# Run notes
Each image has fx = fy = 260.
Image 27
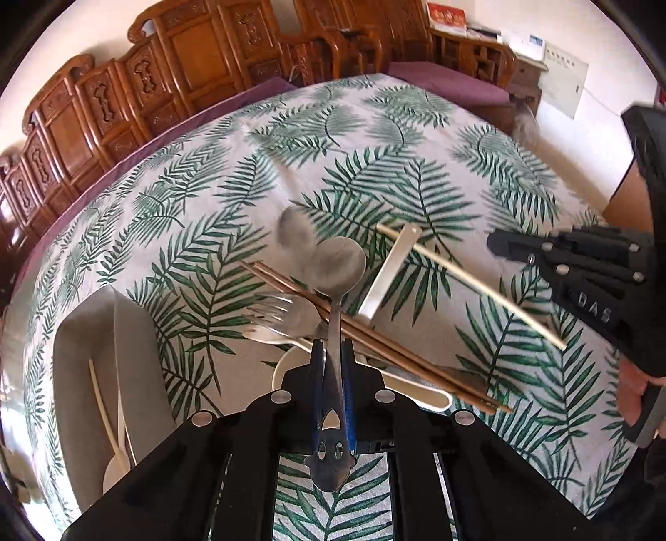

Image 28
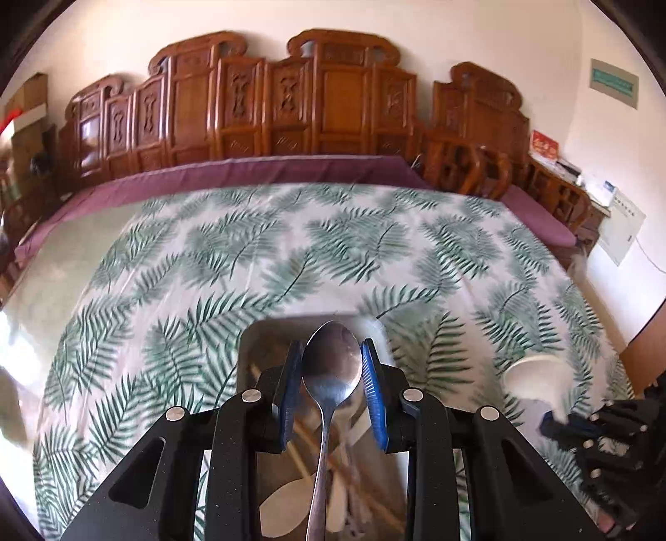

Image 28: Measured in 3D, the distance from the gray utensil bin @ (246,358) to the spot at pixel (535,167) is 1679mm.
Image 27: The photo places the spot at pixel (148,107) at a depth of 663mm.
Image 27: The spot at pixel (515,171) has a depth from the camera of 241mm.
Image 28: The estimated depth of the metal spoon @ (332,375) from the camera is 122mm.
